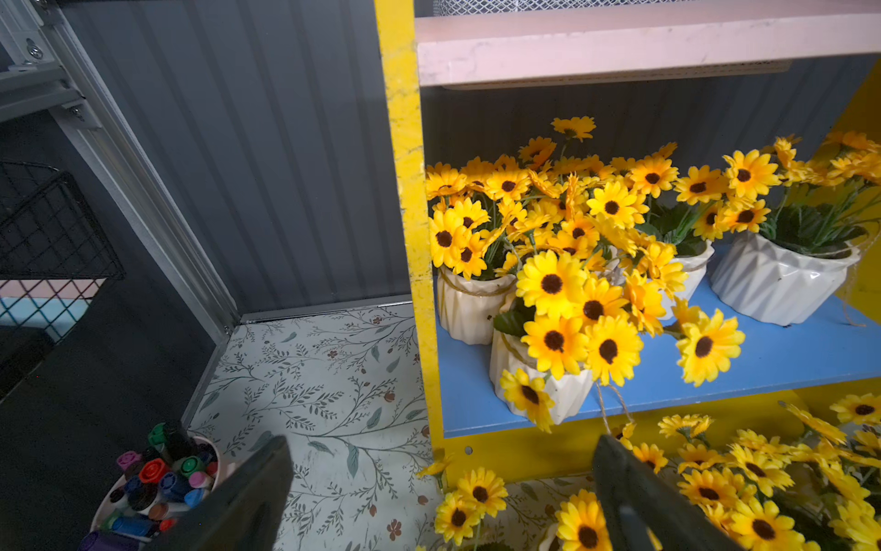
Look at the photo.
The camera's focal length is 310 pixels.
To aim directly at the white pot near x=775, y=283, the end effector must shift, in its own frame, down.
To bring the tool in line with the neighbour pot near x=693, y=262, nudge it right.
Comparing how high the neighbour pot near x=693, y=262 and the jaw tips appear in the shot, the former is higher.
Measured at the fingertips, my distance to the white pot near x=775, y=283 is 42 cm.
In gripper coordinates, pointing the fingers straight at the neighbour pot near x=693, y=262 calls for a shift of 25 cm to the right and 4 cm down.
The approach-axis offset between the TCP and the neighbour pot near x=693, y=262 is 22 cm.
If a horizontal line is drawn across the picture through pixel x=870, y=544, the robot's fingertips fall above it.
